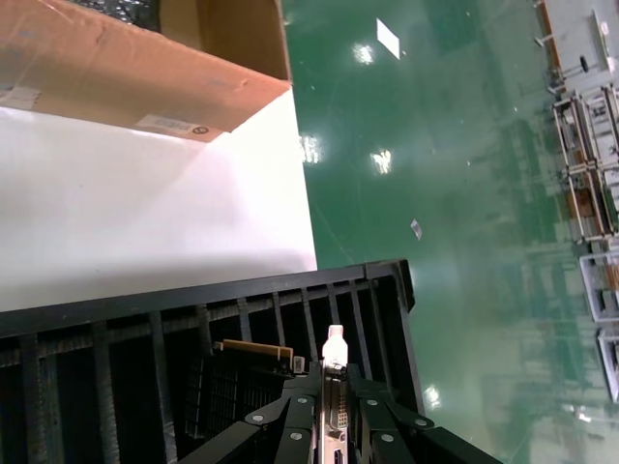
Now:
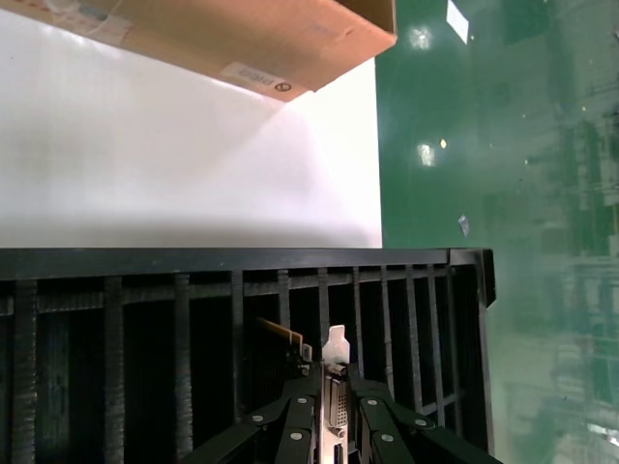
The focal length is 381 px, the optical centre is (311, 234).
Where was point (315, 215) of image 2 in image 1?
[246, 244]
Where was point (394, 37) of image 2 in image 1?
[288, 82]
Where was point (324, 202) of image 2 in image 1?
[254, 231]
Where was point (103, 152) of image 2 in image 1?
[22, 212]
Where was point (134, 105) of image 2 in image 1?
[52, 164]
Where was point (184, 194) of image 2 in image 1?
[110, 242]
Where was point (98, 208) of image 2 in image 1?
[22, 266]
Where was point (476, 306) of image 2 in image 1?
[398, 313]
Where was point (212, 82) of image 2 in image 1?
[130, 133]
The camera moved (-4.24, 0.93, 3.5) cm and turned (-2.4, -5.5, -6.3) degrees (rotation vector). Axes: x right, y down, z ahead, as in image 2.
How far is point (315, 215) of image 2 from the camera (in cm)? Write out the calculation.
Match in image 1: (246, 244)
Lens distortion: small
With the camera's turn undone = (246, 244) rotated by (2.4, 5.5, 6.3) degrees = (283, 223)
Shift in x = 283 − 315 = -32 px
Pixels from centre = 283 − 311 = -28 px
Depth = (focal length × move right − pixels from centre × move ahead) ÷ shift = (381 × (-4.24) − (-28) × 3.5) ÷ (-32) = (-1615.44 − (-98)) ÷ (-32) = -1517.44 ÷ (-32) = 47.4 cm
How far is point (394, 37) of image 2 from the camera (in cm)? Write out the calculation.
Match in image 1: (288, 82)
Lens distortion: small
With the camera's turn undone = (288, 82) rotated by (2.4, 5.5, 6.3) degrees = (342, 63)
Shift in x = 342 − 394 = -52 px
Pixels from centre = 342 − 311 = 31 px
Depth = (focal length × move right − pixels from centre × move ahead) ÷ shift = (381 × (-4.24) − 31 × 3.5) ÷ (-52) = (-1615.44 − 108.5) ÷ (-52) = -1723.94 ÷ (-52) = 33.2 cm
